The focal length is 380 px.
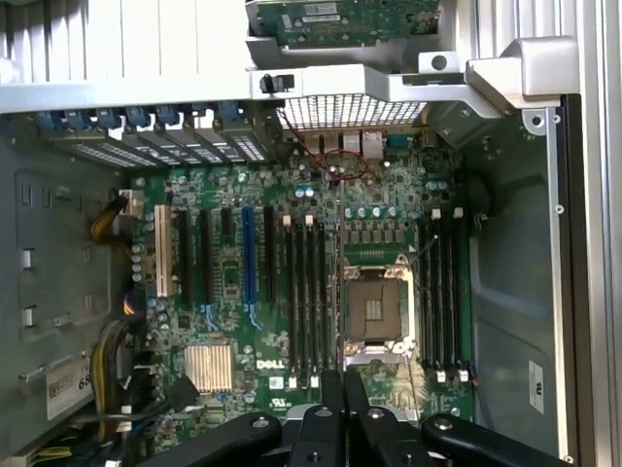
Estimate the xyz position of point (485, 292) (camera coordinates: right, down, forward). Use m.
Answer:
(0.153, 0.047, 0.332)

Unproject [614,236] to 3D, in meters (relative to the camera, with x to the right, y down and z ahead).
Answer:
(0.164, -0.001, 0.204)

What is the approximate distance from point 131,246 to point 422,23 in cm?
33.6

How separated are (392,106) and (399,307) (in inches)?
7.23

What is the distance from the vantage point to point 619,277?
20.2 centimetres

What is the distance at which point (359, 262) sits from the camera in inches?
14.37

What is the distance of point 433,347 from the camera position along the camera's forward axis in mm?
360

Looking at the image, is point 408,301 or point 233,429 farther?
point 408,301

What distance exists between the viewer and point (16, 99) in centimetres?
22.2

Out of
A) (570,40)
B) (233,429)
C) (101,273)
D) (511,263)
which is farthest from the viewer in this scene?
(101,273)

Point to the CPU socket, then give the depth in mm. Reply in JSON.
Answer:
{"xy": [375, 307], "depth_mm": 364}

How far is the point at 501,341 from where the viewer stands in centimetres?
30.3

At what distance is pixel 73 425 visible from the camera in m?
0.320

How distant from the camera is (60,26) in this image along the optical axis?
1.297 feet

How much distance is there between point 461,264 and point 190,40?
1.154ft

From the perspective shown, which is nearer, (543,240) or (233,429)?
(233,429)

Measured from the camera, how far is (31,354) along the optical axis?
0.253 meters

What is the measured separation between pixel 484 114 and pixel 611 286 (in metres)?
0.118

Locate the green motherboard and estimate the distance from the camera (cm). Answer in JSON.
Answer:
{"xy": [233, 293], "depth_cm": 36.9}
